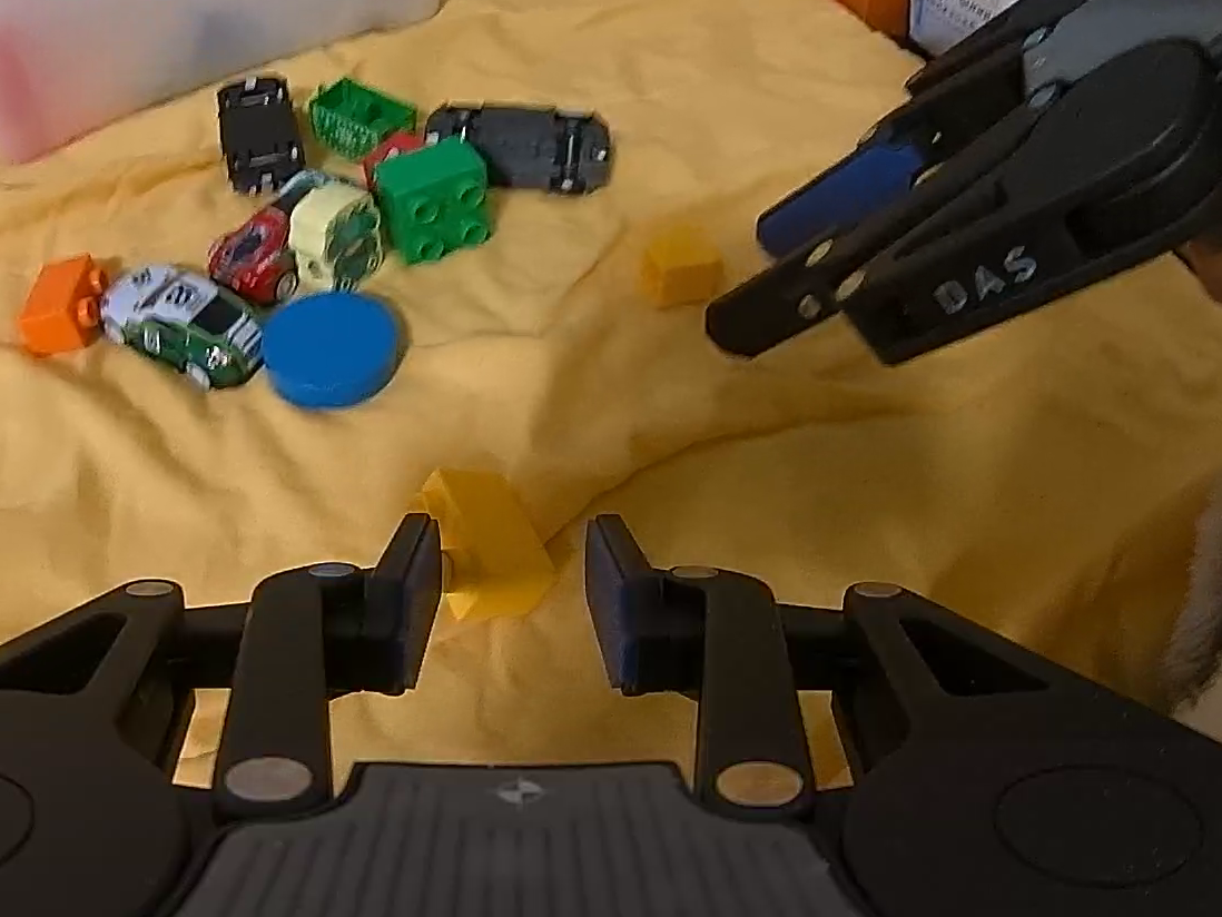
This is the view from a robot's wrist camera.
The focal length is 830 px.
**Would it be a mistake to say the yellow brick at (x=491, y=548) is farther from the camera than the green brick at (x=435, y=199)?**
yes

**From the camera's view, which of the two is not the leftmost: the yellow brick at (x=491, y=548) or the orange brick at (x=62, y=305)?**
the yellow brick

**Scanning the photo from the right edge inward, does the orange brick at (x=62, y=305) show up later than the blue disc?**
yes

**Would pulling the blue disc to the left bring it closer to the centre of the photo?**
no

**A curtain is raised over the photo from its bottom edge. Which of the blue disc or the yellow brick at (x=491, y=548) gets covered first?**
the yellow brick

